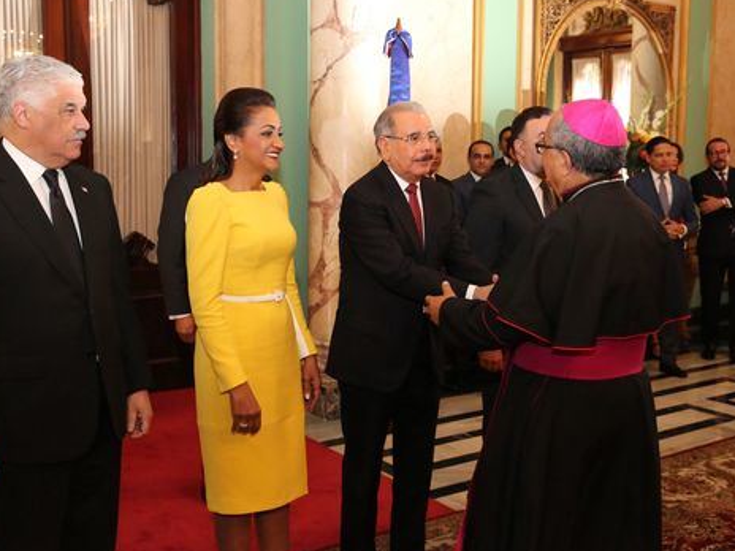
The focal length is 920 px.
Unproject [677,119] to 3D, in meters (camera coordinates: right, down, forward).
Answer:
(2.77, -1.40, 8.31)

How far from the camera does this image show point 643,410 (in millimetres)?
2602

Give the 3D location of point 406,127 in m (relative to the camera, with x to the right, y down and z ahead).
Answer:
(0.13, -0.50, 3.11)

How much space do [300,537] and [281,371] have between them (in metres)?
1.29

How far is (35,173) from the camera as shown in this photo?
230 centimetres

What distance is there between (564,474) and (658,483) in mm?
324

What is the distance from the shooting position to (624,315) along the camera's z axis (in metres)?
2.48

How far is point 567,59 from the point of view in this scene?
7408 millimetres

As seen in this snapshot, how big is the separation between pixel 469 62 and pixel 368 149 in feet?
4.91

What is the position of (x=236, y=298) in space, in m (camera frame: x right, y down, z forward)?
(-0.40, 0.07, 2.81)

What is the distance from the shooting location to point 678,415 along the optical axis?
6032 millimetres

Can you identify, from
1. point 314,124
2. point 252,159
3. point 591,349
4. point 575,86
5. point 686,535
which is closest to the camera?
point 591,349

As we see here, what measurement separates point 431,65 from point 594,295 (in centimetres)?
439

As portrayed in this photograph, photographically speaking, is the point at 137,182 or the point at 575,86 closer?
the point at 137,182

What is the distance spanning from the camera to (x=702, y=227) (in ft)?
25.6

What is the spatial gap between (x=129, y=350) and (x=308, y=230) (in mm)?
3593

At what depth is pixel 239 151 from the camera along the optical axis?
2.87 metres

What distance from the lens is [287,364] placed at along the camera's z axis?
9.67ft

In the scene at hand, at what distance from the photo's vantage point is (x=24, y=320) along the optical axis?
227 cm

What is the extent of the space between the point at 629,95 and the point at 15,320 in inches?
261

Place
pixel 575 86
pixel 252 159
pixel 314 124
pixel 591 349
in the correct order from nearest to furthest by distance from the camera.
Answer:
pixel 591 349 < pixel 252 159 < pixel 314 124 < pixel 575 86

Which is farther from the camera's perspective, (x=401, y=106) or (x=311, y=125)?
(x=311, y=125)
